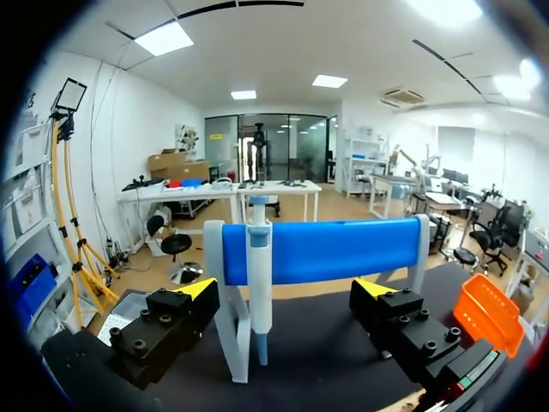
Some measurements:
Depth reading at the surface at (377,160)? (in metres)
4.14
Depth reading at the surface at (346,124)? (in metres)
4.06
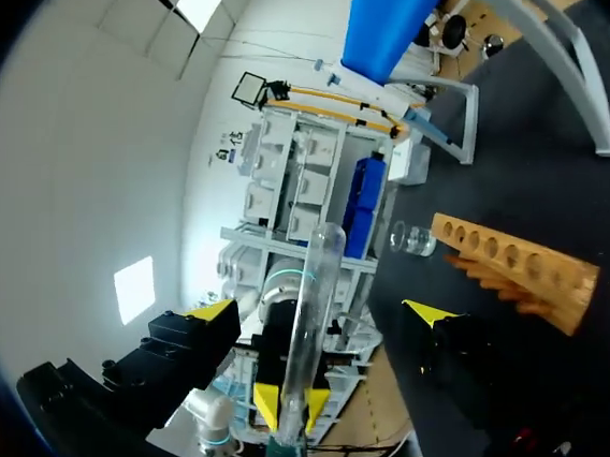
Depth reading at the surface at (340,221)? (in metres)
2.43
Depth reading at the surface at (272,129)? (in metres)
1.77
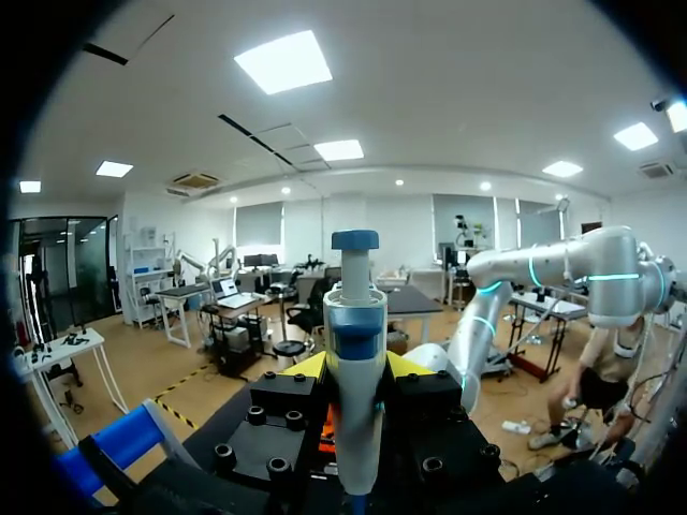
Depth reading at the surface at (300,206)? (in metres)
5.36
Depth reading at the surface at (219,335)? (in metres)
2.24
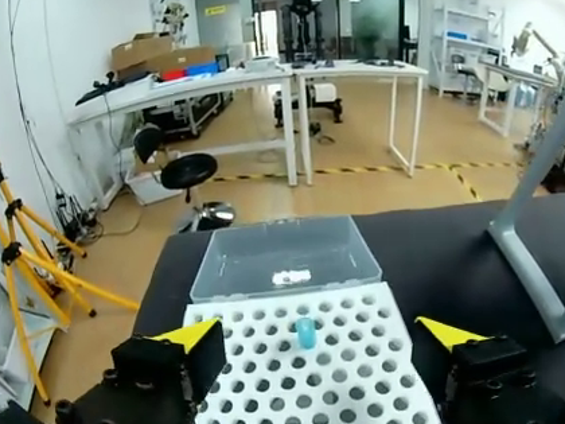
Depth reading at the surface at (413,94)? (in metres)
3.62
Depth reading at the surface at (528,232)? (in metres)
0.26
